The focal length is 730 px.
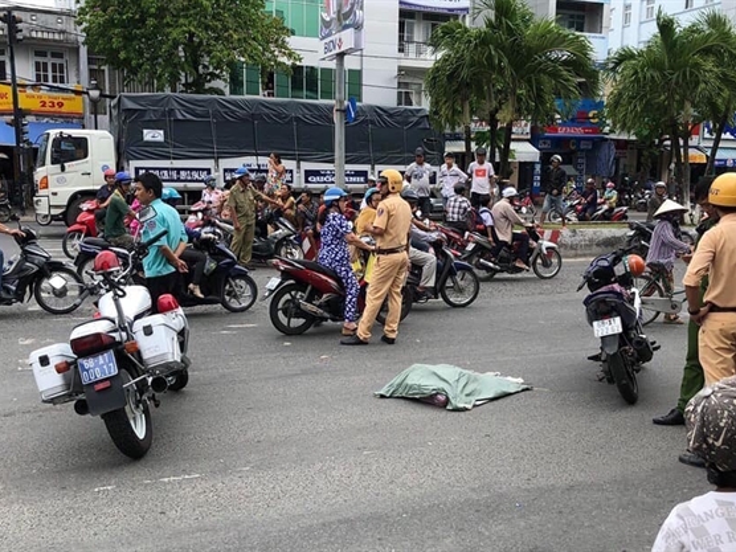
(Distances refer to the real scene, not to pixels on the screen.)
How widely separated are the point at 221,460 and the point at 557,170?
16369mm

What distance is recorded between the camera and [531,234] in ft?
38.2

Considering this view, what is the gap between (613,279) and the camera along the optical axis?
603 centimetres

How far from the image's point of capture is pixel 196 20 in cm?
2558

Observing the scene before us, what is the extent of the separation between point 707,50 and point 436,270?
11923 millimetres

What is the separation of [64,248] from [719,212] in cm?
1184

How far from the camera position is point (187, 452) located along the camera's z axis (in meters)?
4.53

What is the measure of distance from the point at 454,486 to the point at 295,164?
56.5ft

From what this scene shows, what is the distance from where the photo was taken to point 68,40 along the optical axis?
31.0 m

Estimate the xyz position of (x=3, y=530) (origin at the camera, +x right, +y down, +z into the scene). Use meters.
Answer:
(-1.74, 1.22, 3.52)

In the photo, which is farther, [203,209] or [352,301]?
[203,209]

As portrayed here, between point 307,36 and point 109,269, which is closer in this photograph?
point 109,269

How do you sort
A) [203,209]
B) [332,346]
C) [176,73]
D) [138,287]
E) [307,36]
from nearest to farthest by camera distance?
1. [138,287]
2. [332,346]
3. [203,209]
4. [176,73]
5. [307,36]

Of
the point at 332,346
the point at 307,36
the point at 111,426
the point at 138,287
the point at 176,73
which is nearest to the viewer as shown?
the point at 111,426

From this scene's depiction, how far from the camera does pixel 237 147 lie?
19.8m

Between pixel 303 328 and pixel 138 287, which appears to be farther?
pixel 303 328

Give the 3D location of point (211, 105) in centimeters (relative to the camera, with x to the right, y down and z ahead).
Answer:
(-418, -455, 1947)

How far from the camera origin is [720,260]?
13.8 ft

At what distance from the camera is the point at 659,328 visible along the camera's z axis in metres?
8.23

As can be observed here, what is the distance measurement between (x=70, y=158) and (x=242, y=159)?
173 inches

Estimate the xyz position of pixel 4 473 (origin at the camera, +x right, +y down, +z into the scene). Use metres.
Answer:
(-2.08, 1.13, 4.21)

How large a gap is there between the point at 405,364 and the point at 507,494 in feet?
9.00

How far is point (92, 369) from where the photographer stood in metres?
4.10
